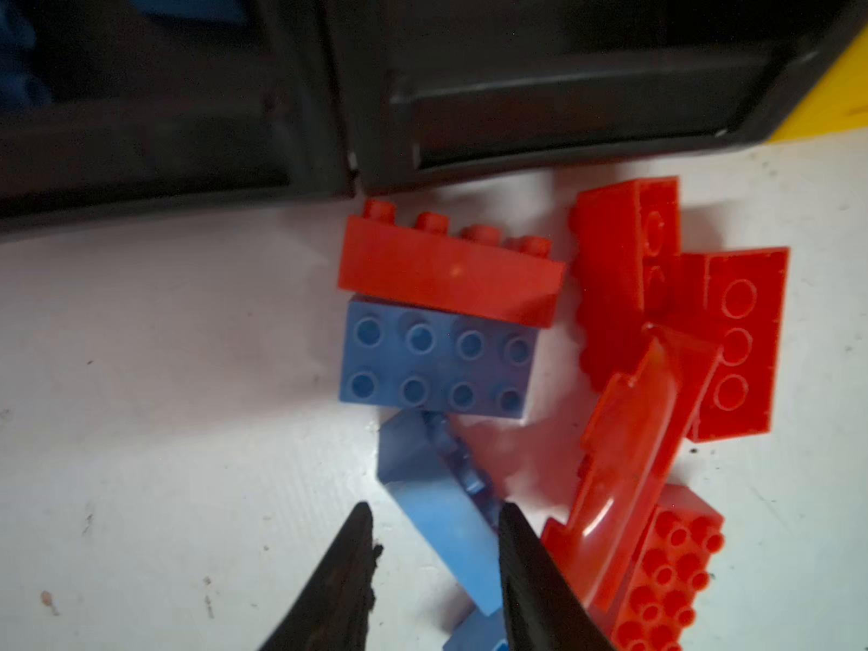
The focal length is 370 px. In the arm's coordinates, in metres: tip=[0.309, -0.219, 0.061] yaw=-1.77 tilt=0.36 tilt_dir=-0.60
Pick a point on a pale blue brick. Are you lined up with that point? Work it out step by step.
Pale blue brick: at (442, 530)
Where the gripper would land: (426, 489)
Gap right in the picture: about 0.005 m
Gap up in the picture: about -0.013 m
Picture right, in the arm's axes = (cos(yaw), sin(yaw)) = (cos(-1.77), sin(-1.77)) = (-0.198, -0.980)
Picture up, in the arm's axes = (-sin(yaw), cos(yaw)) = (0.980, -0.198)
Move = gap right * picture right + gap up * picture up = 0.005 * (-0.198, -0.980) + (-0.013) * (0.980, -0.198) = (-0.014, -0.002) m
Target = tip + move = (0.309, -0.219) + (-0.014, -0.002) = (0.295, -0.221) m
Length of the move = sqrt((-0.014)^2 + (-0.002)^2) = 0.014 m
Lined up (within 0.02 m)? 0.014 < 0.02, so yes
